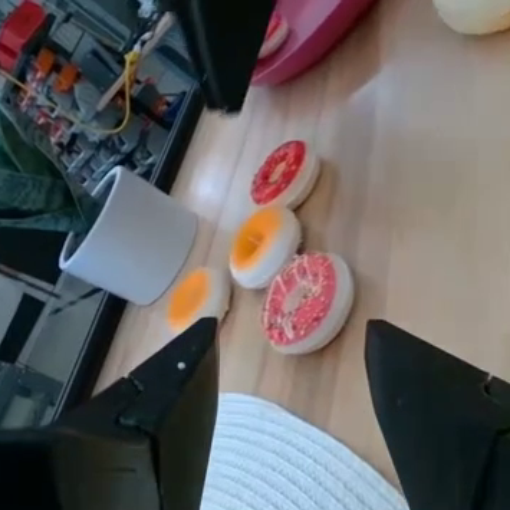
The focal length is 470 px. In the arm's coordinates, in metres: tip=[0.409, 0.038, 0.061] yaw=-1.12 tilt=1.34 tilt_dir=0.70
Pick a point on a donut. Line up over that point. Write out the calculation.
Donut: pixel (311, 292)
Going straight down, the gripper lands at: (449, 445)
Offset right in the picture ≈ -0.028 m
Offset up in the picture ≈ 0.073 m
Picture right, in the arm's axes = (cos(yaw), sin(yaw)) = (cos(-1.12), sin(-1.12)) = (0.436, -0.900)
Picture up, in the arm's axes = (-sin(yaw), cos(yaw)) = (0.900, 0.436)
Move = offset right × picture right + offset up × picture up = -0.028 × (0.436, -0.900) + 0.073 × (0.900, 0.436) = (0.053, 0.057) m
Goal = tip + move = (0.409, 0.038) + (0.053, 0.057) = (0.462, 0.095) m
Distance to move = √(0.053² + 0.057²) = 0.078 m
Lined up before the move (within 0.02 m)? 0.078 ≥ 0.02, so no
